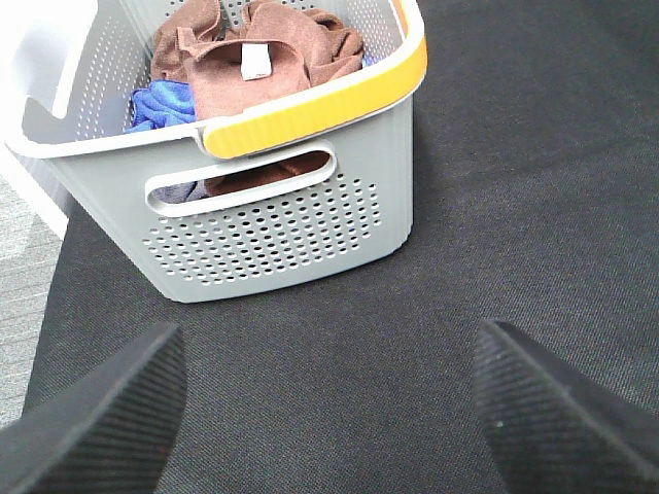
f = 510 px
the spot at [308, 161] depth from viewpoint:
34.7cm
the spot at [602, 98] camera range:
51.6cm
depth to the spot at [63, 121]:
37.7cm
